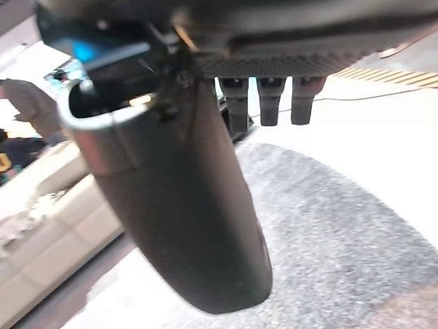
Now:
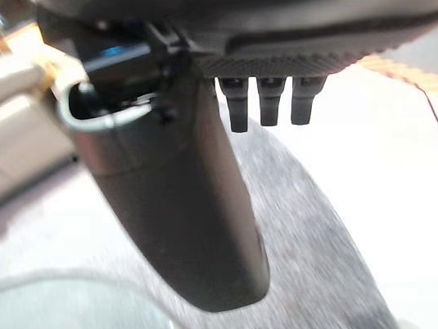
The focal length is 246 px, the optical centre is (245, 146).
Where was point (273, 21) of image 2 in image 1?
on the gripper
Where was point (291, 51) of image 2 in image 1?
on the gripper
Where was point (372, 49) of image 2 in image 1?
on the gripper
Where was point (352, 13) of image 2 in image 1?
on the gripper
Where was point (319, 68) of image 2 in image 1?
on the gripper
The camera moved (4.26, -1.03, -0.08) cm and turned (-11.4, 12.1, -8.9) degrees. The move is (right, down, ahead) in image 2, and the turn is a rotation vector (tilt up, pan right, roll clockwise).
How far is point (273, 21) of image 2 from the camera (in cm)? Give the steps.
Match in image 1: it moves with the camera, so can't triangulate
Estimated depth ~ 4.7 cm
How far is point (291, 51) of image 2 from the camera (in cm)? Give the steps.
Match in image 1: it moves with the camera, so can't triangulate
Estimated depth ~ 5.5 cm
